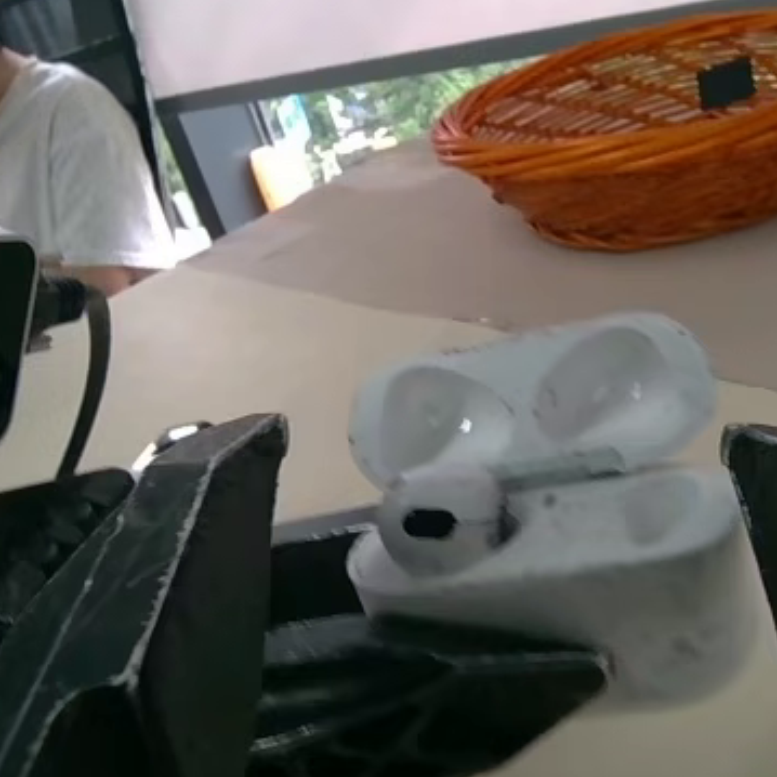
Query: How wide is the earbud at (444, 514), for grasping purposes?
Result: Roughly 17 millimeters.
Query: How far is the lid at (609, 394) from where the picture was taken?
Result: Roughly 113 millimeters.
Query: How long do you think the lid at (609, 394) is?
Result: Roughly 49 millimeters.
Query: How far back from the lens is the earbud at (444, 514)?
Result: Roughly 105 millimeters.
